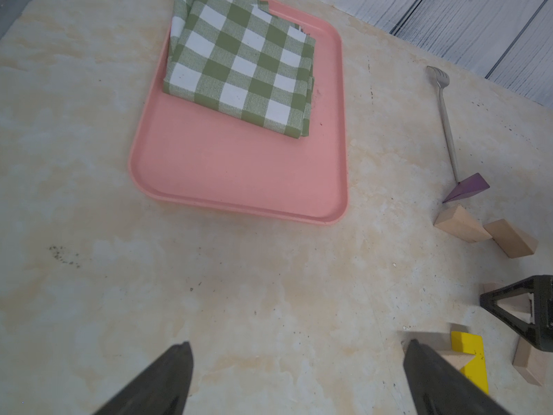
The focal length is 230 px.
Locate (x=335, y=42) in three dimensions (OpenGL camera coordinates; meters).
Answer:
(0.092, 0.235, -0.356)

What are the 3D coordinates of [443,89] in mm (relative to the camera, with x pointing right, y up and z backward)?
(303, 199, -408)

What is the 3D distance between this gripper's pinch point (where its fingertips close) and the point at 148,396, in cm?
5.0

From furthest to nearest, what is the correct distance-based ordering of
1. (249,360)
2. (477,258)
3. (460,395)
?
1. (477,258)
2. (249,360)
3. (460,395)

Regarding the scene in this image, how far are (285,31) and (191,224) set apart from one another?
26.5 centimetres

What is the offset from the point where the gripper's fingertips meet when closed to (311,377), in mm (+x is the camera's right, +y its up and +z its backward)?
(27, -90, -111)

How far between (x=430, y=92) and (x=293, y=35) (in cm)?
25.9

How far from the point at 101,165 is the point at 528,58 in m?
0.73

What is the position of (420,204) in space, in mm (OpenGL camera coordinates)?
(195, 4, -303)

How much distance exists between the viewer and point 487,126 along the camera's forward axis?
407 millimetres

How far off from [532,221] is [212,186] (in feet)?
1.62

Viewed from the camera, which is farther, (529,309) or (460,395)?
(529,309)

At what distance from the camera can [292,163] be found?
26.8 centimetres

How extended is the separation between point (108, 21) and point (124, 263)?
252 mm

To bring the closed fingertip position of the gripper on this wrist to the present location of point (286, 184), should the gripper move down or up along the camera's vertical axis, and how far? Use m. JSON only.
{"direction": "up", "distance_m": 0.076}

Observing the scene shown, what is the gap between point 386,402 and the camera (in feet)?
0.69

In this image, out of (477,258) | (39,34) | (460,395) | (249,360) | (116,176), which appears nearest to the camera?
(460,395)

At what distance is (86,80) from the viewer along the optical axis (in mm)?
243

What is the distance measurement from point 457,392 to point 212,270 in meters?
0.19

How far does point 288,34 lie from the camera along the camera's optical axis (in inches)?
12.26

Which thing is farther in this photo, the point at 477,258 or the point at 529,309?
the point at 477,258

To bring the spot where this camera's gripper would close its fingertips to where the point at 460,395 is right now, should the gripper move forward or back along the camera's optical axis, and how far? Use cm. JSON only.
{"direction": "back", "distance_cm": 3.4}

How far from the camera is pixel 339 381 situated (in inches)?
8.20

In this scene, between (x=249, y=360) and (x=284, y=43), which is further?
(x=284, y=43)

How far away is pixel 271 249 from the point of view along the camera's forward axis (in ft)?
0.76

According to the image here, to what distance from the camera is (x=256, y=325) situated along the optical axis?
8.17 inches

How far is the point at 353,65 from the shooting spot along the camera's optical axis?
1.182 feet
